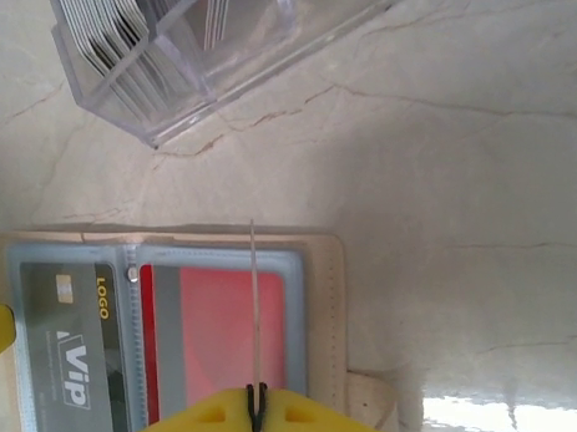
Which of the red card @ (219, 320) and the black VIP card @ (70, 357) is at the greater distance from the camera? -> black VIP card
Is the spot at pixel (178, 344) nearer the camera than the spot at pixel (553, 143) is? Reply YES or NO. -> NO.
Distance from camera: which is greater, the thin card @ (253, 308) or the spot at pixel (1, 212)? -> spot at pixel (1, 212)
